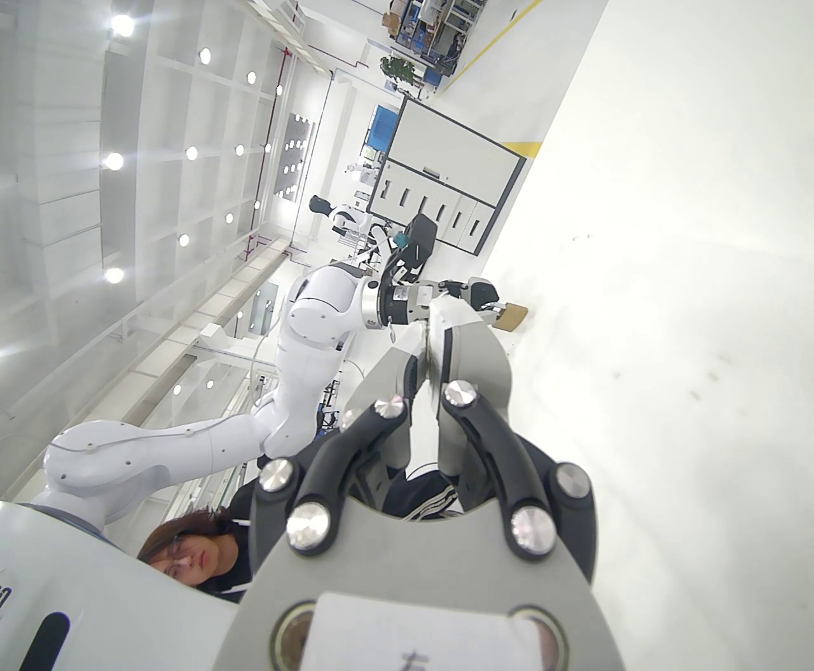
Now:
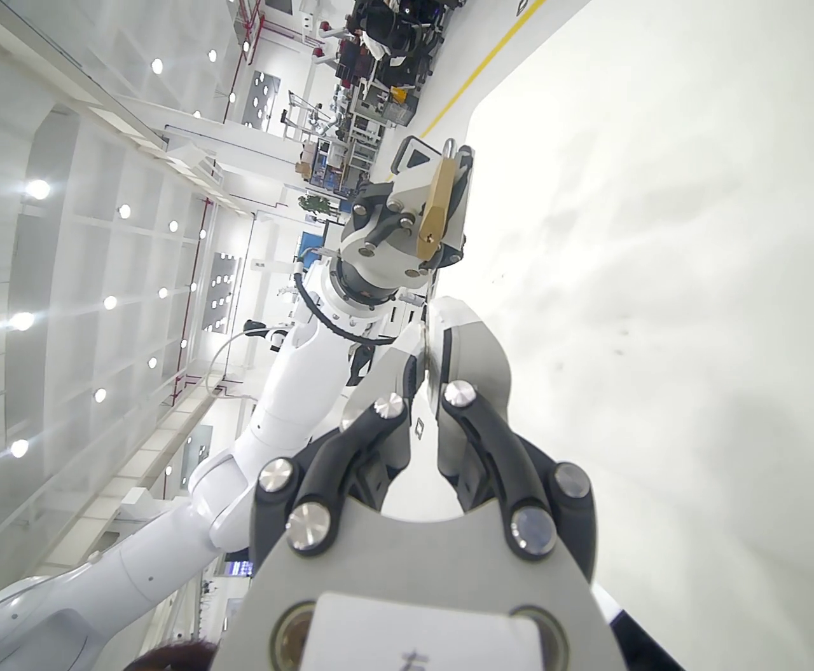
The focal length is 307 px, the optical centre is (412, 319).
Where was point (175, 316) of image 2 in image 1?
[250, 176]
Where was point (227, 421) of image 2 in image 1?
[291, 284]
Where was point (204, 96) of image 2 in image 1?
out of view
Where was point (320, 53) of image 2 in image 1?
out of view
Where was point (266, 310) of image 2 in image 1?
[334, 185]
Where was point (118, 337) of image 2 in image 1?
[199, 190]
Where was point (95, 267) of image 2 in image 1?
[177, 114]
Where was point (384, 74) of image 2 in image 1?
out of view
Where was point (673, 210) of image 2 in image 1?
out of view
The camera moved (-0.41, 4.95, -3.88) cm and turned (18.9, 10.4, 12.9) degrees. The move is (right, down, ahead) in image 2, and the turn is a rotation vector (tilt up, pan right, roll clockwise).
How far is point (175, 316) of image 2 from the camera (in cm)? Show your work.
Match in image 1: (250, 176)
Lens distortion: too large to triangulate
Estimated depth ~ 536.7 cm
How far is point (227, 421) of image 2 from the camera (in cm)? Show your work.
Match in image 1: (291, 284)
Lens distortion: too large to triangulate
Estimated depth ~ 557.4 cm
